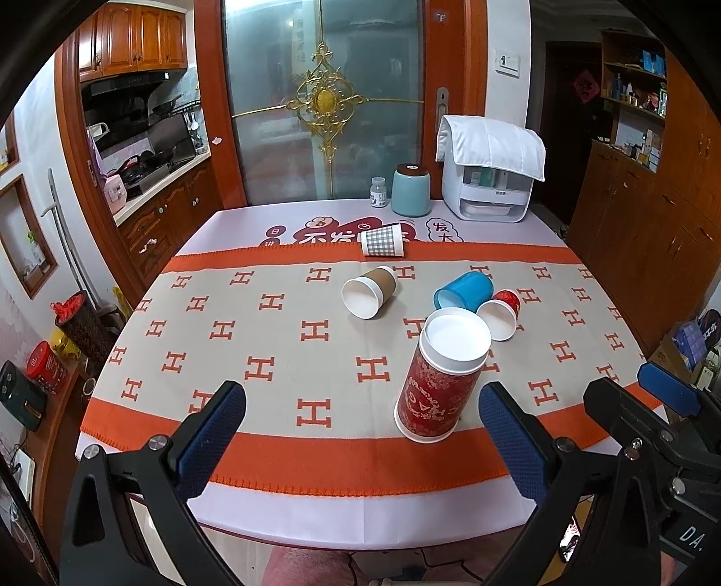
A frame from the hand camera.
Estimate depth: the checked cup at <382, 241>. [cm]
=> 58.0 cm
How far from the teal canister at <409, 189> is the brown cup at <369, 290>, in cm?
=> 41.0 cm
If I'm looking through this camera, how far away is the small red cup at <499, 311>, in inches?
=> 16.4 in
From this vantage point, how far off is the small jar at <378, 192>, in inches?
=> 31.2 in
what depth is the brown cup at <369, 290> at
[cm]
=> 46.0 cm
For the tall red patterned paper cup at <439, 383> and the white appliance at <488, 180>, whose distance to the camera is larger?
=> The white appliance
